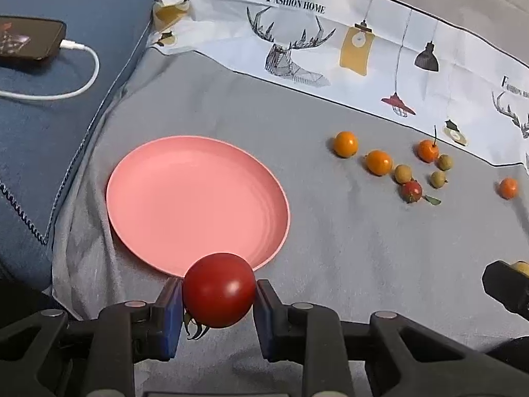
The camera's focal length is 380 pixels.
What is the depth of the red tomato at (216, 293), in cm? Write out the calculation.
Real size ≈ 2.9 cm
Endpoints: (203, 258), (229, 327)
Size in pixels = √((229 - 203)² + (327 - 258)²) = 74 px
Distance from the camera = focal length · real size / size in pixels = 380 · 2.9 / 74 = 14.9 cm
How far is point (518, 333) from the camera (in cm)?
39.1
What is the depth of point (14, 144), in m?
0.274
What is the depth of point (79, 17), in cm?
40.3
